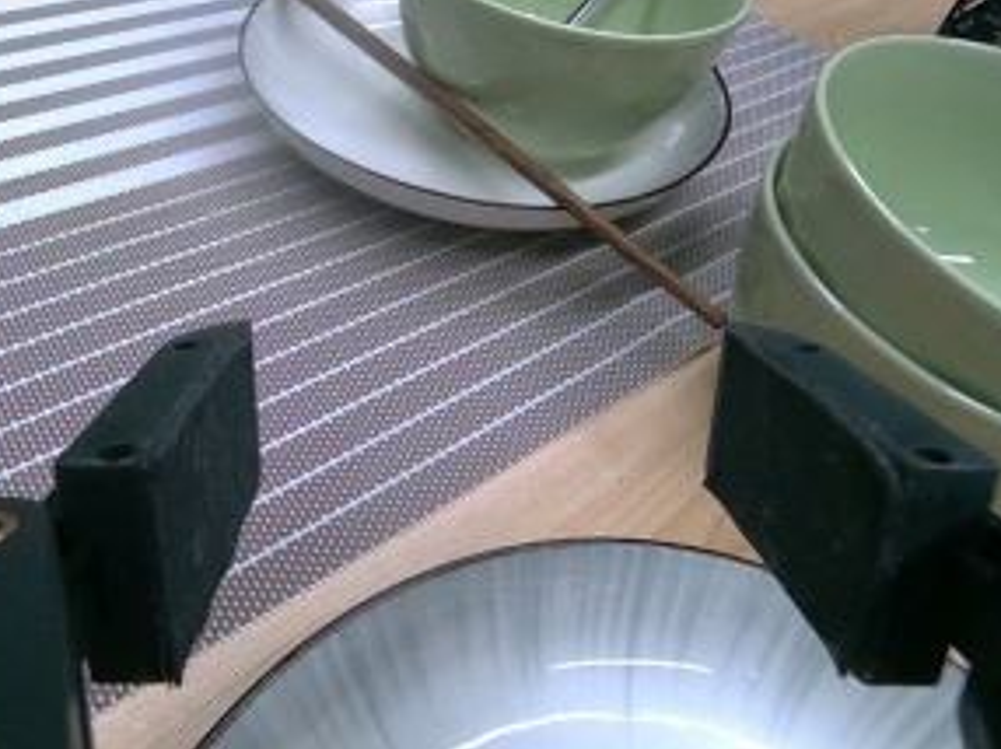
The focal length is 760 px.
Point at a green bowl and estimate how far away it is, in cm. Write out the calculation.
Pixel: (568, 85)
Edge pixels: (407, 38), (726, 38)
Apparent size = 726 − 407 = 319 px
Actual size ≈ 10.0 cm
Distance = focal length × actual size ÷ apparent size = 760 × 10.0 ÷ 319 = 23.8 cm
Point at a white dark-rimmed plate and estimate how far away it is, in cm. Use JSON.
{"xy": [348, 113], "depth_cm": 29.0}
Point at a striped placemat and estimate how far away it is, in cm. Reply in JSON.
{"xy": [29, 190], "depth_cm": 25.0}
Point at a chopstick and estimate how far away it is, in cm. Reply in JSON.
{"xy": [551, 183], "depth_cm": 22.5}
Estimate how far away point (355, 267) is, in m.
0.245
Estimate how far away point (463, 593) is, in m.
0.139
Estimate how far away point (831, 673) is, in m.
0.143
